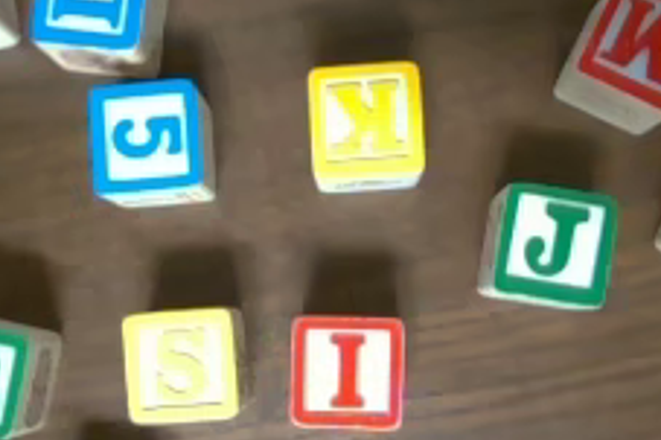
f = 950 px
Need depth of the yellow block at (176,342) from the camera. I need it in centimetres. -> Maybe 25.8 centimetres.
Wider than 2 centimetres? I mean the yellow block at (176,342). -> Yes
